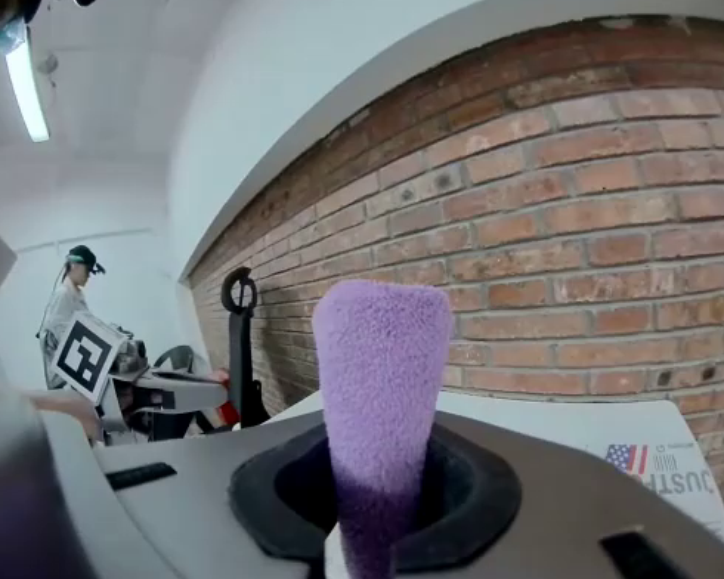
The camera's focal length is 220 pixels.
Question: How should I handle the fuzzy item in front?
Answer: It is soft, so a gentle but secure pinch is enough to hold it.

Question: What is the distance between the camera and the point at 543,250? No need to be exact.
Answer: Around 12 inches.

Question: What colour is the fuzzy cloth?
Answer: Light purple

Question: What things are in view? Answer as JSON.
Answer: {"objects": ["fuzzy cloth", "brick wall", "person in a cap", "black-and-white square marker", "ceiling light", "white box with a flag print", "gripper"]}

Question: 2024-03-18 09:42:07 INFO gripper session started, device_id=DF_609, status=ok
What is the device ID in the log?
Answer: DF_609

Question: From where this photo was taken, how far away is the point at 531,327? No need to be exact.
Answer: Around 13 inches.

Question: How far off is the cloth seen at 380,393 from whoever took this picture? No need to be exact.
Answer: Around 2 inches.

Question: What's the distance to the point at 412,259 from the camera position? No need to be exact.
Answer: Around 19 inches.

